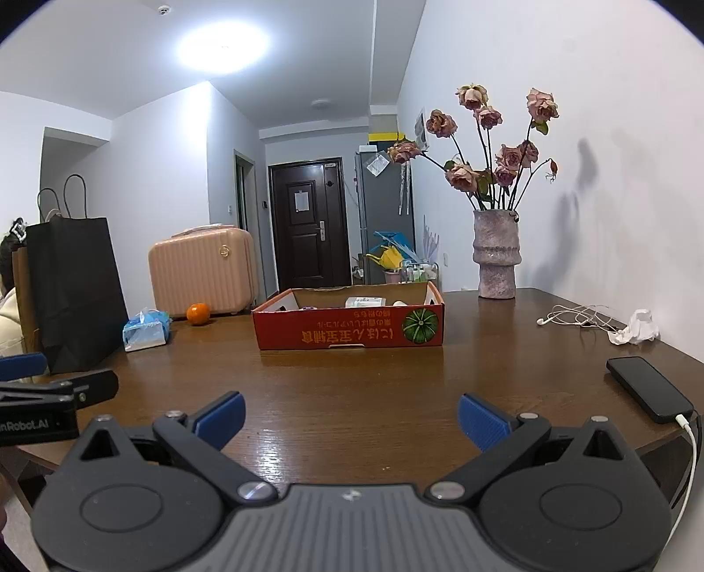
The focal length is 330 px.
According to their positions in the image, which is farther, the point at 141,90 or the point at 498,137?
the point at 141,90

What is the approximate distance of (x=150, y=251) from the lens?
809 mm

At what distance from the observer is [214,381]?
0.457 metres

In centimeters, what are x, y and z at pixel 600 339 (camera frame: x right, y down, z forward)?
(45.6, 4.0, 47.7)

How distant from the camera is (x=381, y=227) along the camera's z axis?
3355 millimetres

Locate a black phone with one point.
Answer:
(650,387)

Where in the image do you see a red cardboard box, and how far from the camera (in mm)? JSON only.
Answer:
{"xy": [350, 332], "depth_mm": 546}

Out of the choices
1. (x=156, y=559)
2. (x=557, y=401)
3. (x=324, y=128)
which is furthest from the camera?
(x=324, y=128)

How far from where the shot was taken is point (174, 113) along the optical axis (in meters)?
2.553

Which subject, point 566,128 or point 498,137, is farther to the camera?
point 498,137

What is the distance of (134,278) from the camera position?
2961mm

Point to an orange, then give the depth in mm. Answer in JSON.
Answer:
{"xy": [197, 314], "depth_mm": 779}

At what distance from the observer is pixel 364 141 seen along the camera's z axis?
4.656 m

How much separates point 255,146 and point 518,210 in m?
4.422

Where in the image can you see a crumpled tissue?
[638,328]

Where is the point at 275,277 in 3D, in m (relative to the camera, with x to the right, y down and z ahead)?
(-1.271, -0.647, 5.200)

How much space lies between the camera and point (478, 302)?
31.87 inches

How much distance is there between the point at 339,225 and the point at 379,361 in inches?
189.92

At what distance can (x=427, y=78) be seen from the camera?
1.879 m

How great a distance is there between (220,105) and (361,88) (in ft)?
5.545

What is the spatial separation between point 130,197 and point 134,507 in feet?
12.550
